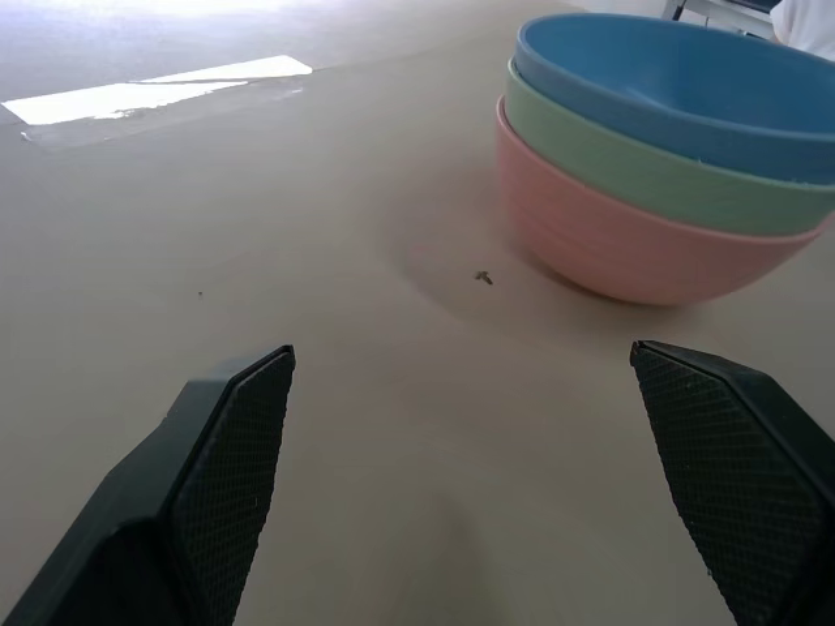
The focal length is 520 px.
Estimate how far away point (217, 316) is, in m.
0.17
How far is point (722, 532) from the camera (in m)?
0.07
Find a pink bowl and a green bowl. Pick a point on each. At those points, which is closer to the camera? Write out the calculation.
Pink bowl: at (630, 254), depth ≈ 17.8 cm
Green bowl: at (671, 185), depth ≈ 15.6 cm
Compare the depths: 15.6 < 17.8
Closer: green bowl
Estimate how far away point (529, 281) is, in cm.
21.7
